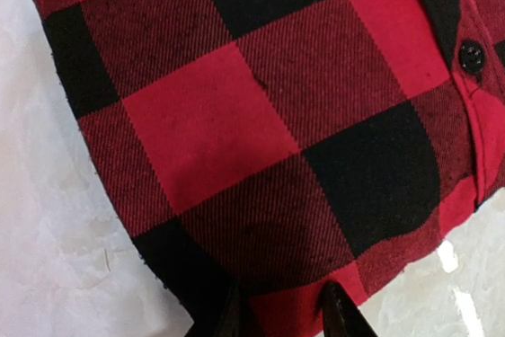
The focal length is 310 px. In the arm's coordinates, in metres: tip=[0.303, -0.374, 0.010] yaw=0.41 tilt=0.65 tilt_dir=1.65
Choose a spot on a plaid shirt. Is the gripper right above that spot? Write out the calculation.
Plaid shirt: pixel (293, 118)
Where the gripper would land: (280, 296)
Gap right in the picture ≈ -0.002 m
Gap up in the picture ≈ 0.055 m
Picture right, in the arm's axes = (cos(yaw), sin(yaw)) = (cos(0.41), sin(0.41)) = (0.917, 0.399)
Picture up, in the arm's axes = (-sin(yaw), cos(yaw)) = (-0.399, 0.917)
Move = gap right × picture right + gap up × picture up = -0.002 × (0.917, 0.399) + 0.055 × (-0.399, 0.917) = (-0.024, 0.050) m
Target = tip + move = (0.303, -0.374) + (-0.024, 0.050) = (0.279, -0.324) m
Length of the move = √((-0.024)² + 0.050²) = 0.055 m
Lined up (within 0.02 m)? 0.055 ≥ 0.02, so no
